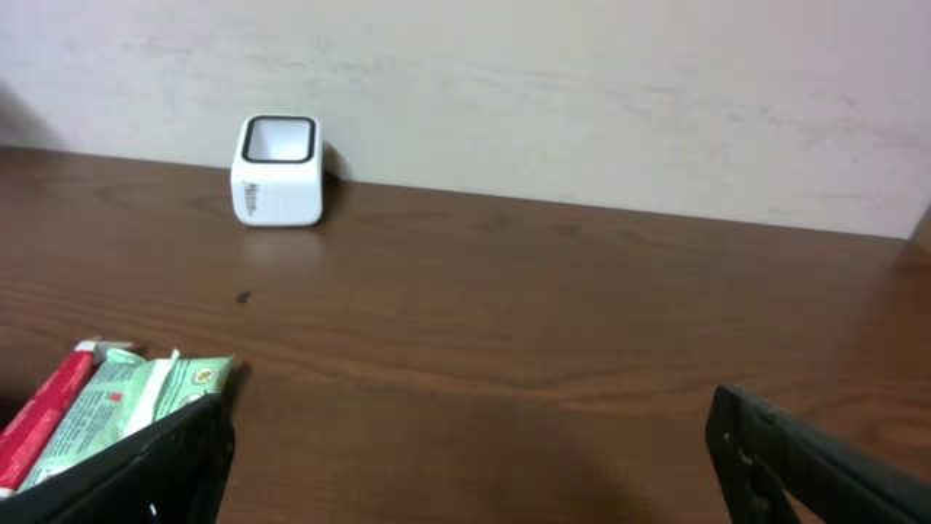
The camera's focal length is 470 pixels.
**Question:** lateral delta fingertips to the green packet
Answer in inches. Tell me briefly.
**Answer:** Estimate: 7.3 inches left.

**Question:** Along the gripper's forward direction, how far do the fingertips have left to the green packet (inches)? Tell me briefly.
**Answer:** Roughly 5.5 inches ahead of the tips.

